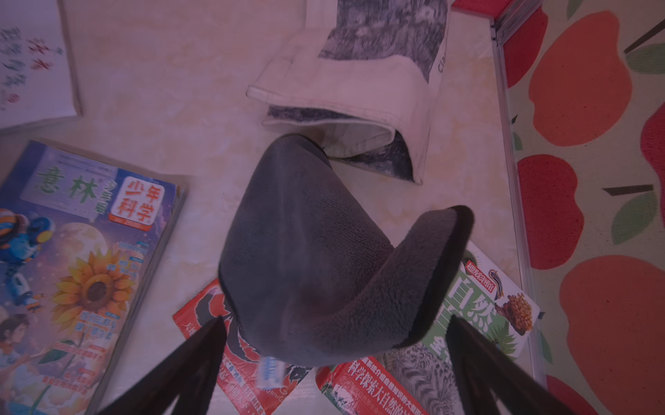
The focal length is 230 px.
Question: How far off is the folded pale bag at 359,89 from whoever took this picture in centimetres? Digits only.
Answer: 25.0

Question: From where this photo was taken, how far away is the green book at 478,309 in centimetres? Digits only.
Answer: 30.3

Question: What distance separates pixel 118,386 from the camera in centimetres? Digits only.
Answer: 24.4

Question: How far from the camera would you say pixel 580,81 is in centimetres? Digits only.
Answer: 35.7

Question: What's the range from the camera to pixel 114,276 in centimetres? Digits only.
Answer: 26.2

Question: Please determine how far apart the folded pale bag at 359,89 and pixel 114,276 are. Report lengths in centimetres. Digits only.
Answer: 33.5

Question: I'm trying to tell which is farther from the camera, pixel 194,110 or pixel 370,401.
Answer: pixel 194,110

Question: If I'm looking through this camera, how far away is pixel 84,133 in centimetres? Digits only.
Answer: 29.5

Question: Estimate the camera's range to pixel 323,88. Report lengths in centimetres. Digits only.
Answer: 25.8

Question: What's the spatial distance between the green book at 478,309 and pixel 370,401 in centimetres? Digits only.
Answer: 17.3

